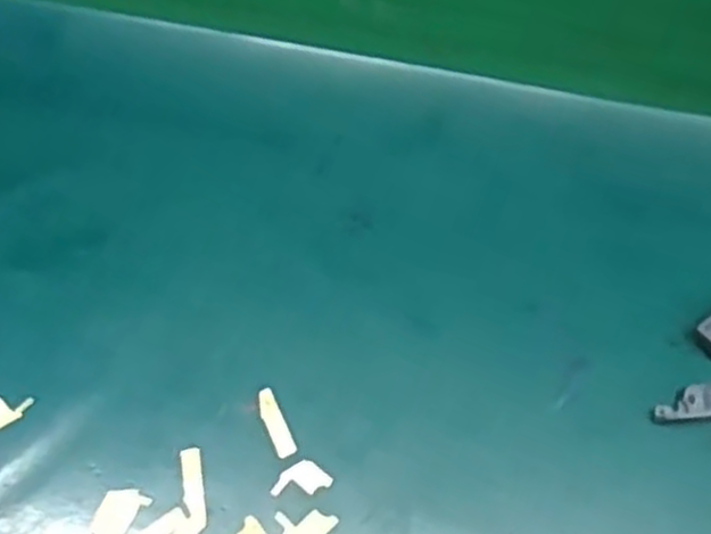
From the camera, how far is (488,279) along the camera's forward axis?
285mm

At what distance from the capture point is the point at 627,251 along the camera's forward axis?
0.939 feet

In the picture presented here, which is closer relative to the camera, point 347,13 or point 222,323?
point 222,323

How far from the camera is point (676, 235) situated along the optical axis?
28.7 centimetres

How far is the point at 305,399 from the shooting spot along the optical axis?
0.888 ft

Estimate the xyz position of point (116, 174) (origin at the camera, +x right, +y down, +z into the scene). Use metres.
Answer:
(-0.084, -0.032, 0.303)

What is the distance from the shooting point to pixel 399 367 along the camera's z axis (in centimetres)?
27.3

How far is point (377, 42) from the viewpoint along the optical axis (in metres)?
0.34

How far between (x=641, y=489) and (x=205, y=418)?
13.3cm

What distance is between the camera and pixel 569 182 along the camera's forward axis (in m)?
0.30

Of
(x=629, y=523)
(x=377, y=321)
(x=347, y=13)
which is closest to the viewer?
(x=629, y=523)

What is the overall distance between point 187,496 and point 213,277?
71 millimetres

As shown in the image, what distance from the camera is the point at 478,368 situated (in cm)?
27.2

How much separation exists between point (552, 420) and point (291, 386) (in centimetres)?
8.1

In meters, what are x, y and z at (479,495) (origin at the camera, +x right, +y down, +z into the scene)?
(0.037, 0.068, 0.256)

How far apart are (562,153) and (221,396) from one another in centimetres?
14.3

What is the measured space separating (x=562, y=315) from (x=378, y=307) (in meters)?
0.06

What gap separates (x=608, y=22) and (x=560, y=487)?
0.20 m

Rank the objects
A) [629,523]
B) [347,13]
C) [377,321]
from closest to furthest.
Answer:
[629,523]
[377,321]
[347,13]

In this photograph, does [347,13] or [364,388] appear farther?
[347,13]

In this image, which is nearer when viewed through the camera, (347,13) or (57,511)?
(57,511)

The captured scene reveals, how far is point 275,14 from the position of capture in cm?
35.7

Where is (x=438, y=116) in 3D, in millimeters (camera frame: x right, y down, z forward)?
(30, -54, 307)
